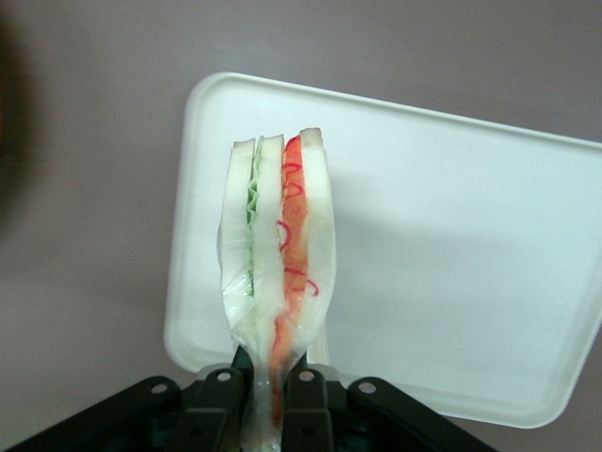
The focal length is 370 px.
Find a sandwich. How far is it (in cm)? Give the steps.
Pixel: (277, 274)
Edges: (222, 290), (332, 290)
Span in pixels = 332 - 222 = 110 px
Actual span ≈ 4.0 cm
Depth = focal length * actual span / span in pixels = 370 * 4.0 / 110 = 13.5 cm
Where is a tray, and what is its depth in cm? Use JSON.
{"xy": [451, 265], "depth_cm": 32.4}
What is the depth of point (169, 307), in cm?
33.9
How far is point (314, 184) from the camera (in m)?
0.15
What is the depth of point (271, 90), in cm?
29.3
